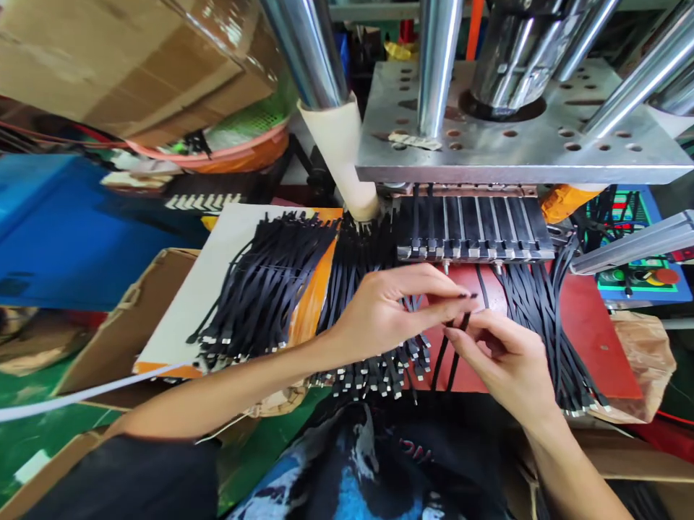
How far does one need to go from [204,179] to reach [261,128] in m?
0.22

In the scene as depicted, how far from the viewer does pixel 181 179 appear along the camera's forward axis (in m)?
0.67

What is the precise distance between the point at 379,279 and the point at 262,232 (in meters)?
0.34

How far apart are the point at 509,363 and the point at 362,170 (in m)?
0.26

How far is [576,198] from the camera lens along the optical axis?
0.906ft

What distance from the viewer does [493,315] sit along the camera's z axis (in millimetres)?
192

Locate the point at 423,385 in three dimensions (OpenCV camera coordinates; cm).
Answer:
(10.4, 22.8, 29.4)

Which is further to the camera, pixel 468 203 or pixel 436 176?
pixel 468 203

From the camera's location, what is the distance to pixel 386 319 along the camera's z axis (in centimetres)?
16.6

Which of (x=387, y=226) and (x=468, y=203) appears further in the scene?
(x=387, y=226)

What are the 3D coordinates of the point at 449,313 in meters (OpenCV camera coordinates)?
(0.077, 0.054, 0.159)

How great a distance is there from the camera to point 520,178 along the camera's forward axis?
16.9cm

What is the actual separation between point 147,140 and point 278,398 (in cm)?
107.1

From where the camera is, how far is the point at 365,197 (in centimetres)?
37.2

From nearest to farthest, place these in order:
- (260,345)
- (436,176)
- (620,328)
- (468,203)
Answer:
(436,176)
(468,203)
(260,345)
(620,328)

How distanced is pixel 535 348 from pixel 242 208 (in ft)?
1.85

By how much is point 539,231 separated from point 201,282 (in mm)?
540

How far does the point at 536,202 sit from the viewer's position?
0.925ft

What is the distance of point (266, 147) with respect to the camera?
594 millimetres

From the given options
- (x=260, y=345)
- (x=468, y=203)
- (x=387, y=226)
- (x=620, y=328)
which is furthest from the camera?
(x=620, y=328)

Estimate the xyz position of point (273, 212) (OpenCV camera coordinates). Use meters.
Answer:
(-0.139, -0.126, 0.493)

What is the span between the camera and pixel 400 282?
166mm
